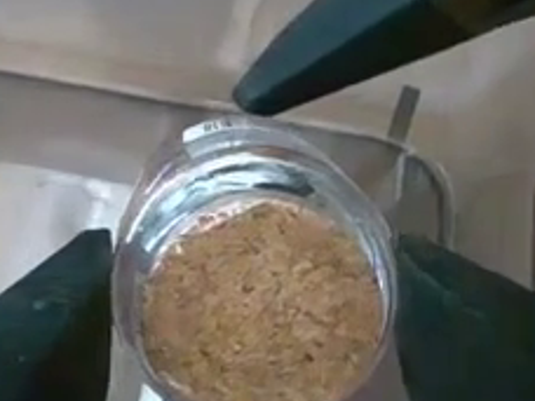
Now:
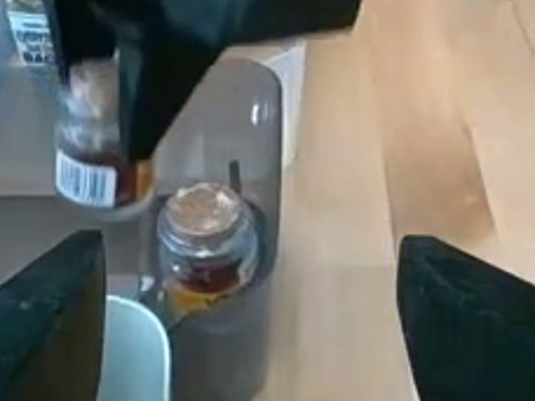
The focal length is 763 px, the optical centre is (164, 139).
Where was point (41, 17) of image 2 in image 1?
out of view
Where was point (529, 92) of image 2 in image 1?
out of view
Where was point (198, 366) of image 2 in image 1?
out of view
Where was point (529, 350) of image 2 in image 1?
on the gripper
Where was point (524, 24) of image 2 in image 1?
out of view
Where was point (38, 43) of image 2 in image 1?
out of view
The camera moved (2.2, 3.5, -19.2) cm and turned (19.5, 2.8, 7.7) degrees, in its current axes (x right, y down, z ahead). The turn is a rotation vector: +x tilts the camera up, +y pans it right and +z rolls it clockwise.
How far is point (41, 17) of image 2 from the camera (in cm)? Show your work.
In image 1: out of view, so can't triangulate
Depth by eye ≈ 40.9 cm
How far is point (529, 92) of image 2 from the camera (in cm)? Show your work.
In image 1: out of view, so can't triangulate
Depth by eye ≈ 42.6 cm
